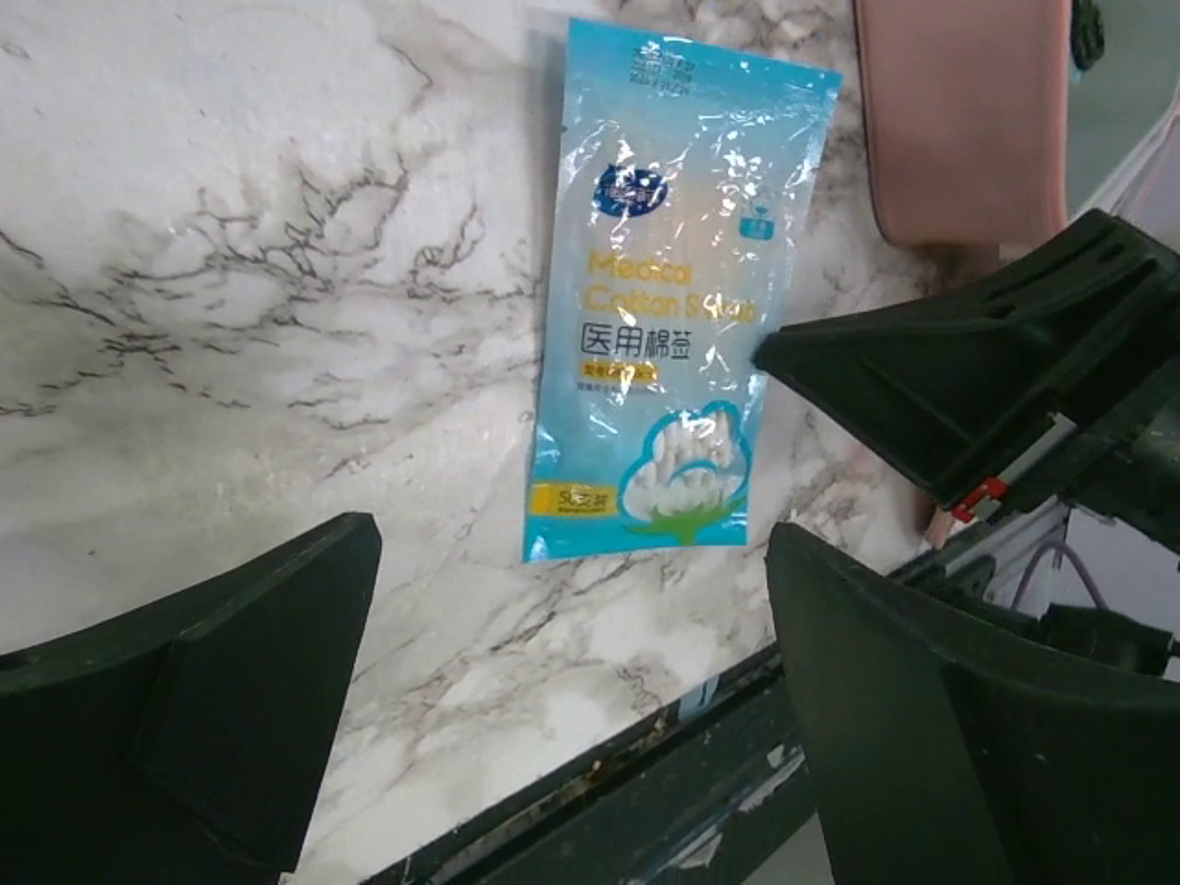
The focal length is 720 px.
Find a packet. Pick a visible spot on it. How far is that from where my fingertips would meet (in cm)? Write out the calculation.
Where the fingertips would meet: pixel (563, 542), depth ≈ 14.9 cm
Packet: pixel (690, 139), depth ≈ 23.1 cm
Forward = object depth - fingertip depth = 23.1 - 14.9 = 8.2 cm
Right of the fingertips ≈ 3.7 cm
Down from the fingertips ≈ -11.9 cm
Straight-line distance = √(forward² + right² + down²) = √(8.2² + 3.7² + (-11.9)²) = 14.9 cm
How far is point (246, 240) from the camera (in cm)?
17.6
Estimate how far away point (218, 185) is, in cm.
16.9
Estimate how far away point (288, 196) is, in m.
0.18
